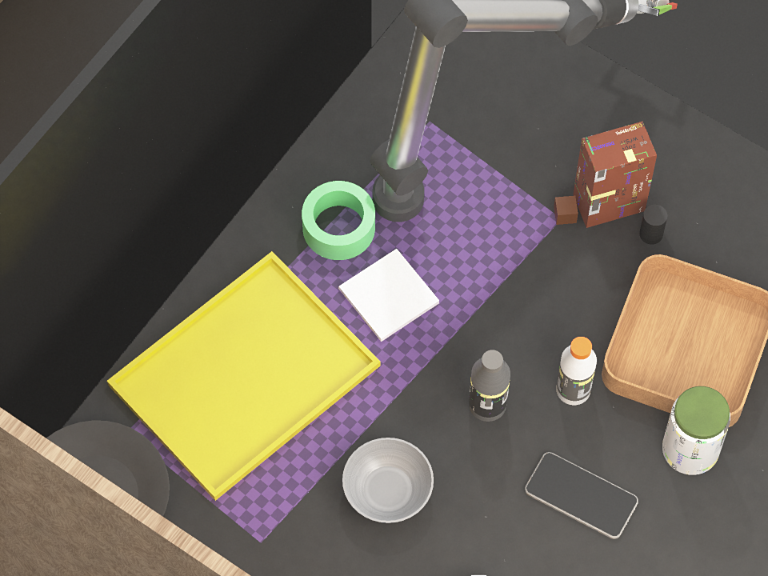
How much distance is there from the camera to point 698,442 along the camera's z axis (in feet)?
11.38

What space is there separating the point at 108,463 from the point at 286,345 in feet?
1.04

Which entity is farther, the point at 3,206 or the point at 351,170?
the point at 351,170

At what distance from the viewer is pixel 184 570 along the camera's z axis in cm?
296.9

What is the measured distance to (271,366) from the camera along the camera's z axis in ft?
11.98

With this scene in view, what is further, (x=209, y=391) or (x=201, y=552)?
(x=209, y=391)

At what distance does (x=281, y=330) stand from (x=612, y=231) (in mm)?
526

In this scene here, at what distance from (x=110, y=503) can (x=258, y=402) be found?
711 mm

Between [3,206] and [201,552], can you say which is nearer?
[201,552]

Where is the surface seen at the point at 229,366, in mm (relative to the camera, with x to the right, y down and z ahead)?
(-228, 116, 3649)

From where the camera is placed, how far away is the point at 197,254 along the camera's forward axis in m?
4.17

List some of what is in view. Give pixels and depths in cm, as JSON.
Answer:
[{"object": "bottle", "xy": [576, 372], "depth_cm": 353.1}, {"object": "cube", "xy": [566, 210], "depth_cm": 373.6}]

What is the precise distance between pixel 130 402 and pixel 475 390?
1.658 feet

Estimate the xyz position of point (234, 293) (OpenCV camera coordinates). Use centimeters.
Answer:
(-22.3, 0.8, 370.2)

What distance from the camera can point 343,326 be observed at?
3666mm

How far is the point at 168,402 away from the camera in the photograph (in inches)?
142.68

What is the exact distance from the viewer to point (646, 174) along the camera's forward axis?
11.999ft

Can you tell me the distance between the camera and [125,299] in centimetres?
398.9
